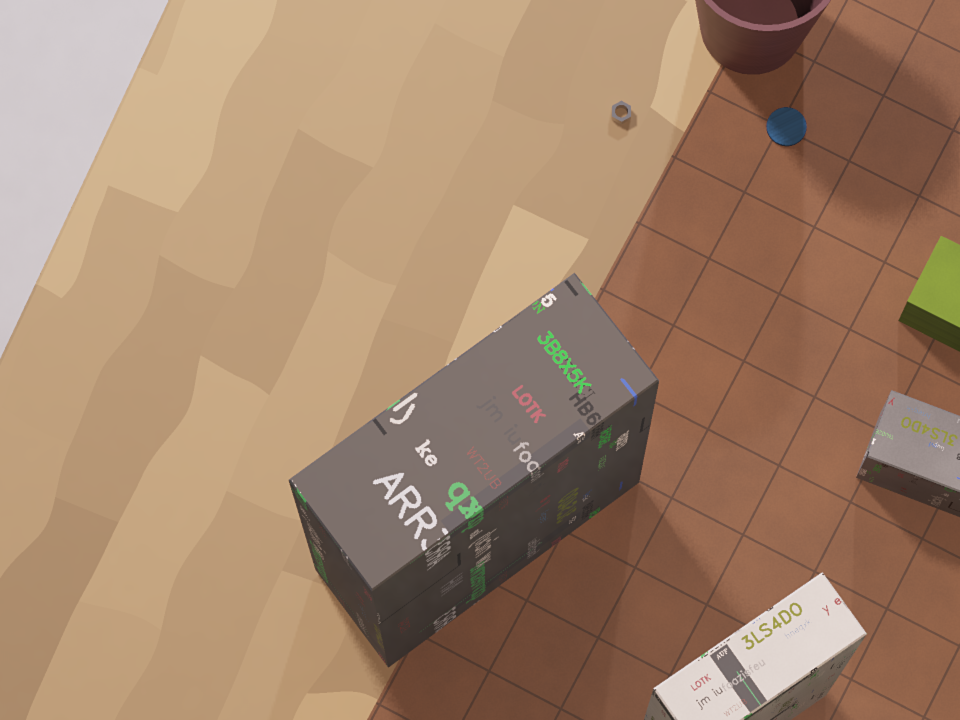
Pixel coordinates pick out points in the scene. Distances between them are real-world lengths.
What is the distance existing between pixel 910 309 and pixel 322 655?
1.080 ft

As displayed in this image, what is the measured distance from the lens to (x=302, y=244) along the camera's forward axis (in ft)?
5.311

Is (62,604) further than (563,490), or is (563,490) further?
(62,604)

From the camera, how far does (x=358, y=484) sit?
1374 millimetres

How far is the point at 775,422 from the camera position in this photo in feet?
5.228

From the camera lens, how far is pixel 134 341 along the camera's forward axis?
1.607m

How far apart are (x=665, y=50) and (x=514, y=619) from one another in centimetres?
30.0

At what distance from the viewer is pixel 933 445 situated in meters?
1.541

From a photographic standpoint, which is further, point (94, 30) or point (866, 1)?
point (94, 30)

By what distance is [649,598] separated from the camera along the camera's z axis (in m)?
1.572

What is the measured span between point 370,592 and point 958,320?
35.7 centimetres

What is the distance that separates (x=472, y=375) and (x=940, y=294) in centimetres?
29.4

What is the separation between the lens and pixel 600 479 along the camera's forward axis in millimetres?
1503

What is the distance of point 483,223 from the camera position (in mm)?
1621

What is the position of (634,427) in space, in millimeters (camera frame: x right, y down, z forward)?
(68, 30, 1443)

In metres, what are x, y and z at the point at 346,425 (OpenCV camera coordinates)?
(-0.065, 0.032, 1.596)
